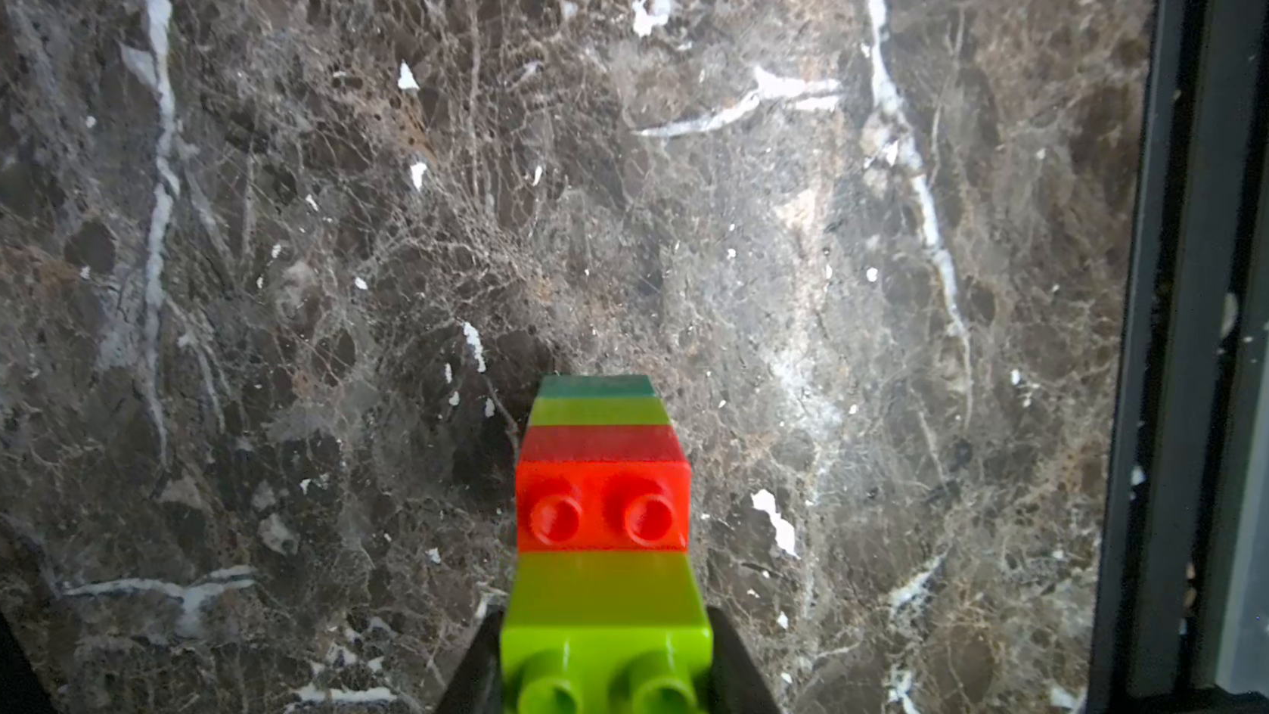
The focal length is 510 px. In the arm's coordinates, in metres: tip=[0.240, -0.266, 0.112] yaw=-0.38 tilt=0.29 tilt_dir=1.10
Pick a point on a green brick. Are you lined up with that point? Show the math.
Green brick: at (609, 632)
Spot straight below the gripper: (594, 630)
Offset right in the image ≈ 0.002 m
Offset up in the image ≈ 0.014 m
Image right, in the arm's axes = (cos(yaw), sin(yaw)) = (cos(-0.38), sin(-0.38)) = (0.929, -0.371)
Image up, in the arm's axes = (-sin(yaw), cos(yaw)) = (0.371, 0.929)
Move = offset right · image right + offset up · image up = 0.002 · (0.929, -0.371) + 0.014 · (0.371, 0.929) = (0.007, 0.012) m
Target = tip + move = (0.240, -0.266) + (0.007, 0.012) = (0.247, -0.254) m
Distance to move = √(0.007² + 0.012²) = 0.014 m
Lined up (within 0.02 m)? 0.014 < 0.02, so yes
